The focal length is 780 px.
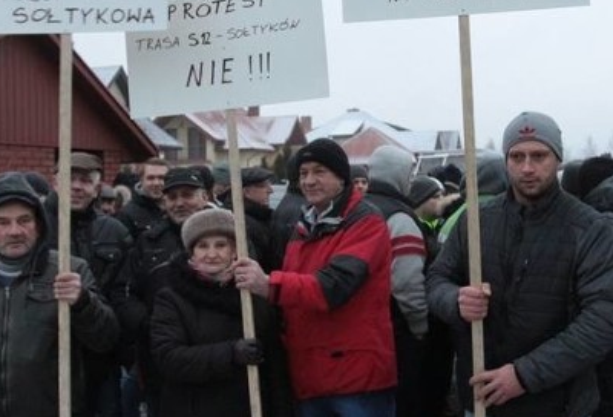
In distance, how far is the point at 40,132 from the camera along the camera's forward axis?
982cm

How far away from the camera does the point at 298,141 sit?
5798 centimetres

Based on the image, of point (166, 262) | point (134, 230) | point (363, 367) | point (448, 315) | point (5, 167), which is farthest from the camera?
point (5, 167)

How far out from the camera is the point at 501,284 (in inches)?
114

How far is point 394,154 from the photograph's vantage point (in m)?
4.60

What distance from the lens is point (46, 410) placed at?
10.6 feet

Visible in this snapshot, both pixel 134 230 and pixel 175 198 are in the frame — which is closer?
pixel 175 198

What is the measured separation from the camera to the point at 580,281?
2753 mm

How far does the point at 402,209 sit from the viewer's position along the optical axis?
14.3 ft

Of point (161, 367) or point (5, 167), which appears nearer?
point (161, 367)

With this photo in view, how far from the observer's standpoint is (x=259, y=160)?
50997mm

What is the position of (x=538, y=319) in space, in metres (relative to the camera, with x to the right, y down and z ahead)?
(0.83, 0.40, 2.80)

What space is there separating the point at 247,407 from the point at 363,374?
0.53 m

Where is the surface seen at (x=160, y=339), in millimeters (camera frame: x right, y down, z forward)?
(-613, 548, 3312)

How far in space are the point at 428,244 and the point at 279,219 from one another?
1.06 meters

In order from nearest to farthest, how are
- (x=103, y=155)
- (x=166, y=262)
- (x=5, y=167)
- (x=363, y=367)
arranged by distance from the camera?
(x=363, y=367), (x=166, y=262), (x=5, y=167), (x=103, y=155)

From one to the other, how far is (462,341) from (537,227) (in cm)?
55

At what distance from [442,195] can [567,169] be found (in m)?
1.49

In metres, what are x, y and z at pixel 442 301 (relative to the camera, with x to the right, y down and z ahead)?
(0.52, 0.35, 2.97)

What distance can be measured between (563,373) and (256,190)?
3175 mm

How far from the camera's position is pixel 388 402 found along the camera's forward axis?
3.63 meters

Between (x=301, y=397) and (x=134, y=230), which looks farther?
(x=134, y=230)

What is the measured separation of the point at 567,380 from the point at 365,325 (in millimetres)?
987
